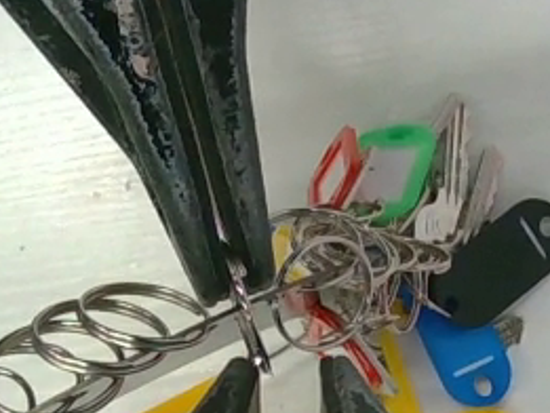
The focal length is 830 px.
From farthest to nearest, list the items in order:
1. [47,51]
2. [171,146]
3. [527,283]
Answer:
[527,283] > [47,51] > [171,146]

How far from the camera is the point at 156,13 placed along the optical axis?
11.1 centimetres

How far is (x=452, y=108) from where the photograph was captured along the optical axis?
0.246m

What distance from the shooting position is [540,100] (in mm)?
245

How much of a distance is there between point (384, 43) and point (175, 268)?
9.3cm

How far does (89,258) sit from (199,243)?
13.4cm

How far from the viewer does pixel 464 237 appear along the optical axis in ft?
0.768

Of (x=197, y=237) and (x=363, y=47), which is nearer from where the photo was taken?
(x=197, y=237)

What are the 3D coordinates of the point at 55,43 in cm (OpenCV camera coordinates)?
(-3.8, -2.8, 14.8)

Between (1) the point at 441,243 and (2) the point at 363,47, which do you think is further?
(2) the point at 363,47

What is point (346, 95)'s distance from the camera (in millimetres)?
251

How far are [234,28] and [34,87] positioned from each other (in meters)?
0.165

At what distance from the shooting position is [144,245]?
25.1 cm

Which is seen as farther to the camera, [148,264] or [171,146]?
[148,264]

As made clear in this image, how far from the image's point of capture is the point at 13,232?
0.839ft

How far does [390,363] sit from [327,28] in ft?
0.337

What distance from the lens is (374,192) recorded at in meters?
0.237

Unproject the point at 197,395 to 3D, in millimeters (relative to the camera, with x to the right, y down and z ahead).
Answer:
(-23, 55, 239)

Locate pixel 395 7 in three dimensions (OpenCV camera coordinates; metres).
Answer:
(0.037, -0.060, 0.254)

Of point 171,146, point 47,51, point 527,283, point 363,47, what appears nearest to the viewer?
point 171,146

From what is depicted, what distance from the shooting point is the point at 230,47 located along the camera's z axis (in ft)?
0.374

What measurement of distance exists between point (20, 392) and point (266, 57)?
0.416 ft

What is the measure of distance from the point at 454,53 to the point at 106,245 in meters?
0.120
